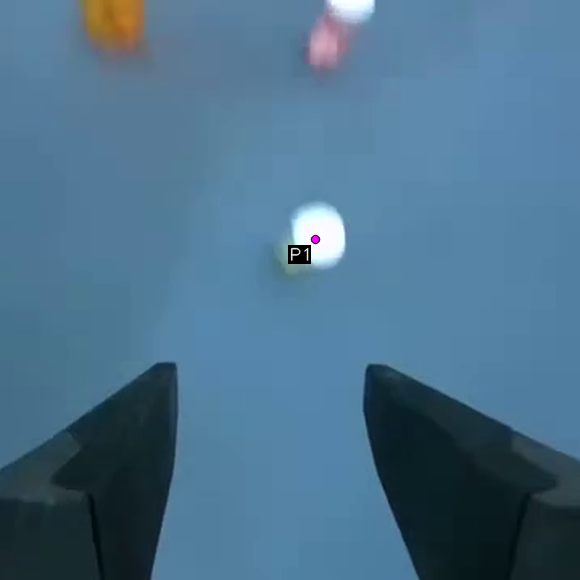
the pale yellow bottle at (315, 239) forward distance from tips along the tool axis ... 6 in
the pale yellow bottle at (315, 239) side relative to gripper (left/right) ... Right
